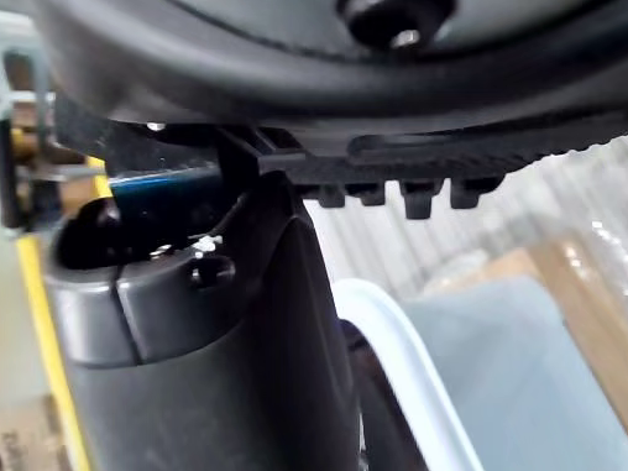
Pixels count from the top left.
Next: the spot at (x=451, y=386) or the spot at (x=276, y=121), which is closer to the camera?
spot at (x=276, y=121)

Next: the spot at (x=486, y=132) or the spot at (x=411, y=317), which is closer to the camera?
spot at (x=486, y=132)

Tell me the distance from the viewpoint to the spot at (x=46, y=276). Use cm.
5.8

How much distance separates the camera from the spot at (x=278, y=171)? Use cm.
7.8

